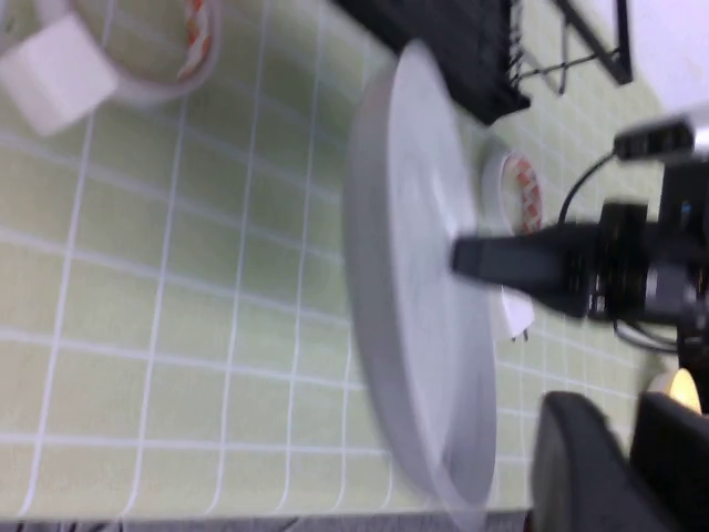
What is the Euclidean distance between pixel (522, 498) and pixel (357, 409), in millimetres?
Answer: approx. 227 millimetres
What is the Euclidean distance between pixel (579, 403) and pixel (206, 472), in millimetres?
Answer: approx. 306 millimetres
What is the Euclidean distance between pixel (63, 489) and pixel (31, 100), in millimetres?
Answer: approx. 174 millimetres
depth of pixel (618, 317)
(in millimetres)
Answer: approx. 351 millimetres
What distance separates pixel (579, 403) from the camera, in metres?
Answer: approx. 0.107 metres
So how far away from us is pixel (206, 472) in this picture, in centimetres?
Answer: approx. 37.4 centimetres
